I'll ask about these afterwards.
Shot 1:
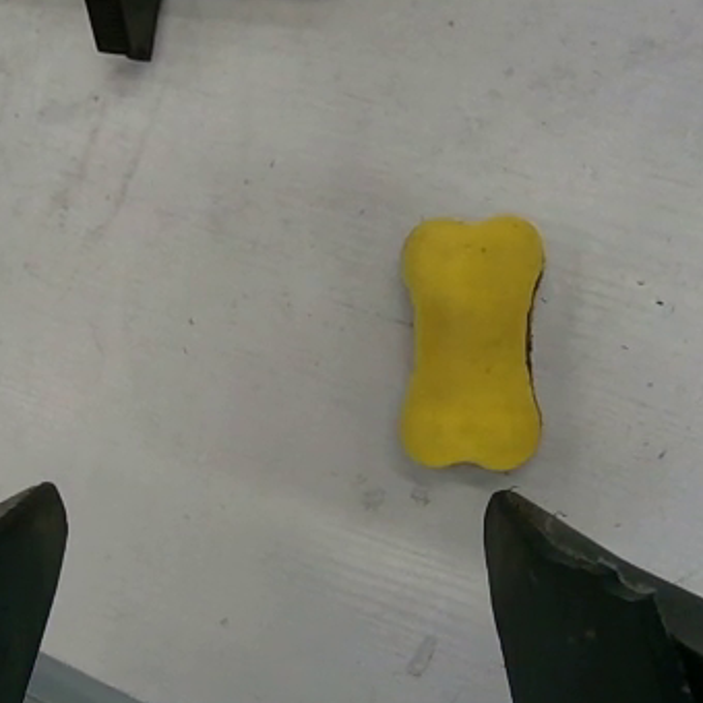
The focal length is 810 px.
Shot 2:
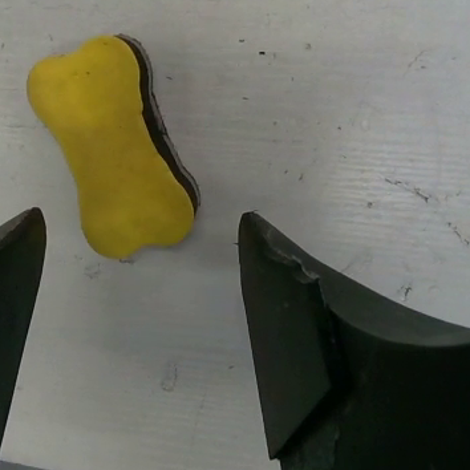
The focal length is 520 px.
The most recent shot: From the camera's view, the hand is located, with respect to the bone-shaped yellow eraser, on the right.
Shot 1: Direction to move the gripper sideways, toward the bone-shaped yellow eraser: right.
